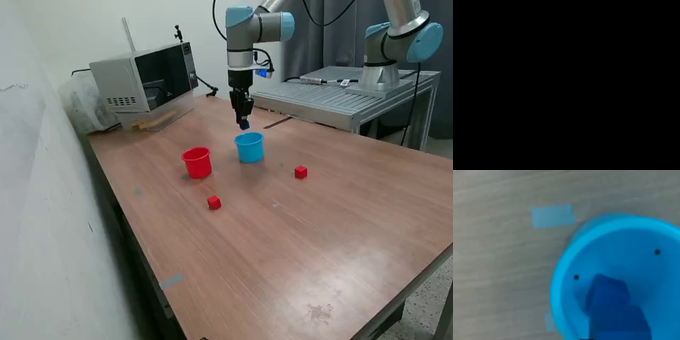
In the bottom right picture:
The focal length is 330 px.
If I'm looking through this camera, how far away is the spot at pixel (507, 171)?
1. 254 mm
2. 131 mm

1

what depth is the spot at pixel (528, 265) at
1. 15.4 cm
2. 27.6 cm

2

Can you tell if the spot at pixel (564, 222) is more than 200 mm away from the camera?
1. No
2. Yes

2

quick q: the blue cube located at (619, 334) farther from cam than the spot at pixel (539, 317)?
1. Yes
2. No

2

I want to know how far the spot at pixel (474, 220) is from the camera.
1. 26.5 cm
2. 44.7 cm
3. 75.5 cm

1

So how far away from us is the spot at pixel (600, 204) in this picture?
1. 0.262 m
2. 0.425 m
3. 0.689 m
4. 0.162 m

1

